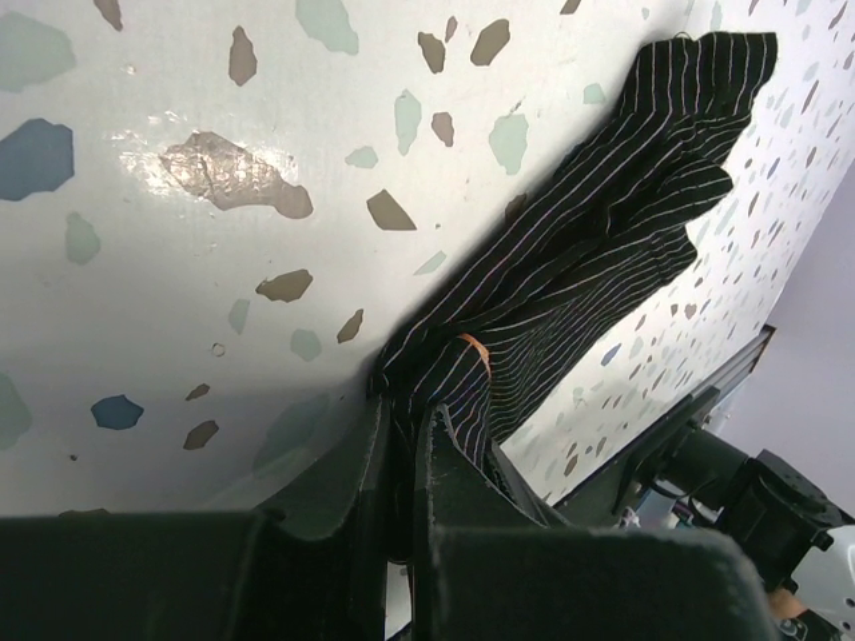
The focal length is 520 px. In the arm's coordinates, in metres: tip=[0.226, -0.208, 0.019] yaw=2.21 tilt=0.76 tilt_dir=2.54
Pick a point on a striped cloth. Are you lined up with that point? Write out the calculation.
Striped cloth: pixel (597, 239)
Where the gripper would land if lowered vertically: (378, 387)
Gap right in the picture ≈ 0.080 m
Gap up in the picture ≈ 0.029 m
Picture right, in the arm's axes = (cos(yaw), sin(yaw)) = (cos(2.21), sin(2.21)) = (-0.597, 0.803)
Picture up, in the arm's axes = (-sin(yaw), cos(yaw)) = (-0.803, -0.597)
Move = gap right * picture right + gap up * picture up = 0.080 * (-0.597, 0.803) + 0.029 * (-0.803, -0.597) = (-0.071, 0.047) m
New position = tip + move = (0.226, -0.208) + (-0.071, 0.047) = (0.155, -0.161) m
Distance to move = sqrt((-0.071)^2 + 0.047^2) = 0.085 m
Lined up (within 0.02 m)? 0.085 >= 0.02, so no
